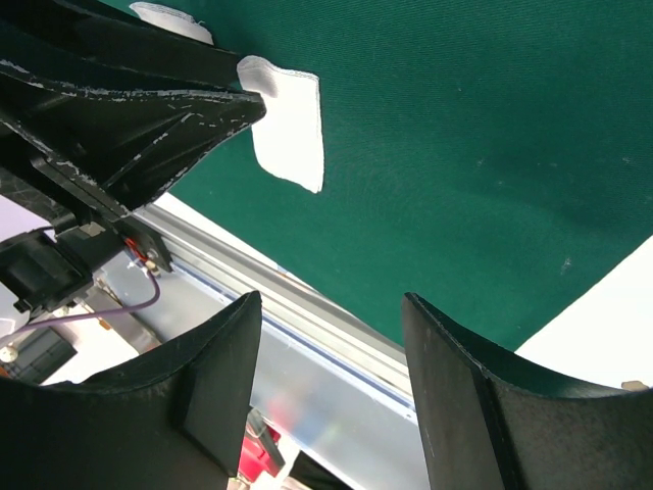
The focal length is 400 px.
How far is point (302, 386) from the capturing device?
51.8 centimetres

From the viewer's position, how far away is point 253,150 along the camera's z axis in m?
0.243

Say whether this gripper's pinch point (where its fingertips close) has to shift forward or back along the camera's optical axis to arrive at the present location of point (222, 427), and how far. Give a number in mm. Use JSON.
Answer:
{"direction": "back", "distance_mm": 52}

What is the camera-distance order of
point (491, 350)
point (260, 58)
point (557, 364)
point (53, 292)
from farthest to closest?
point (53, 292)
point (557, 364)
point (260, 58)
point (491, 350)

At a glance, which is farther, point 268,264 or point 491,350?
point 268,264

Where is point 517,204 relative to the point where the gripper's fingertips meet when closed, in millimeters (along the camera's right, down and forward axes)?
(76, -37, 12)

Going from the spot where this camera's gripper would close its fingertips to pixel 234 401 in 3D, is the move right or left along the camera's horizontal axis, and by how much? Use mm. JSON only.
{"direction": "left", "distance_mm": 26}

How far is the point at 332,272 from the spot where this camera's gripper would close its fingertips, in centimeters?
13.5

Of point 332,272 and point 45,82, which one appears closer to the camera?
point 45,82

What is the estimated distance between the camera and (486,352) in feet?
0.289

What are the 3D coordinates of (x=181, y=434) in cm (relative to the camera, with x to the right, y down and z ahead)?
(-2.8, 3.3, 7.2)

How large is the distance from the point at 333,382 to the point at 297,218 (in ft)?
0.790

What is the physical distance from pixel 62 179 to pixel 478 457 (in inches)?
6.19

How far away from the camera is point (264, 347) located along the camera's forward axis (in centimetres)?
50.2

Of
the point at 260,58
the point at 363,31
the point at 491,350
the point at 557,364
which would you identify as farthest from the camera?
the point at 557,364

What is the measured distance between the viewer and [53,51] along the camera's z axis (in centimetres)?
12.6

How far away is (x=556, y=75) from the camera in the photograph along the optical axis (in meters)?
0.124

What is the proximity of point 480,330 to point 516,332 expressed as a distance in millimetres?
22

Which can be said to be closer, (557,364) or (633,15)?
(633,15)

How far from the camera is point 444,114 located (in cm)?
15.5

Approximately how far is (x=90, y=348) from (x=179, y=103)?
3.157 metres

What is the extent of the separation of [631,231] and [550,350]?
0.089 m

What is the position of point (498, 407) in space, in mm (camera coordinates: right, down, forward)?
(26, 24, 62)

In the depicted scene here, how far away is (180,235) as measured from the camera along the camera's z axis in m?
0.424

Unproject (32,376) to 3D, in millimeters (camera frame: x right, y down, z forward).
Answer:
(-2043, 842, 2676)

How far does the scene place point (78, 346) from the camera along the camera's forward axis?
2.769 meters

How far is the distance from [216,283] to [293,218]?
0.222 m
